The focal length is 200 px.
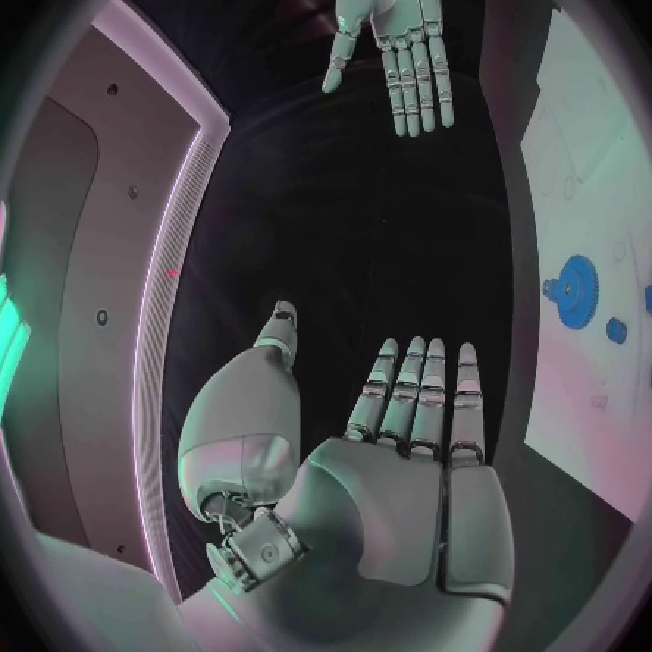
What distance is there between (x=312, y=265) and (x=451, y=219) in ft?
1.432

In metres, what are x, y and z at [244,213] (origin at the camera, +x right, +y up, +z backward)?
(-0.366, 0.398, -0.797)

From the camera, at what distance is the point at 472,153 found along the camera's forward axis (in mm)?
443

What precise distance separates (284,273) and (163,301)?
80.9 centimetres

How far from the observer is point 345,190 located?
0.613 meters

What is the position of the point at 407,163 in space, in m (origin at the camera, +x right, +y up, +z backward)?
(0.261, 0.426, -0.536)

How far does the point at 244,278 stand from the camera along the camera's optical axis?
0.742 meters

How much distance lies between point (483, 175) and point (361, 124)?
19.03 inches

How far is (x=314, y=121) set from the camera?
2.421 ft

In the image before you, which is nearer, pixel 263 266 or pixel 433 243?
pixel 433 243

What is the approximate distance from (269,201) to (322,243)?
32.6 centimetres

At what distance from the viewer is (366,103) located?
2.081 feet

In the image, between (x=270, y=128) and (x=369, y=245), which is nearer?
(x=369, y=245)

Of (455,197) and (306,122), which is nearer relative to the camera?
(455,197)

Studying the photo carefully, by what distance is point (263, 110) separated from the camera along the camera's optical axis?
962 millimetres

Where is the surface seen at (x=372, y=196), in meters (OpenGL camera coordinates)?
(0.143, 0.330, -0.571)

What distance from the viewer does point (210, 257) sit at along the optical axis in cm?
87.4

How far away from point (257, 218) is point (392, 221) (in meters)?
0.540

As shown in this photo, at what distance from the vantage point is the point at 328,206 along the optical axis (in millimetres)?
630

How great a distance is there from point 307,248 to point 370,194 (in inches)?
9.81

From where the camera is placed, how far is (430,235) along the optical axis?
50.4cm
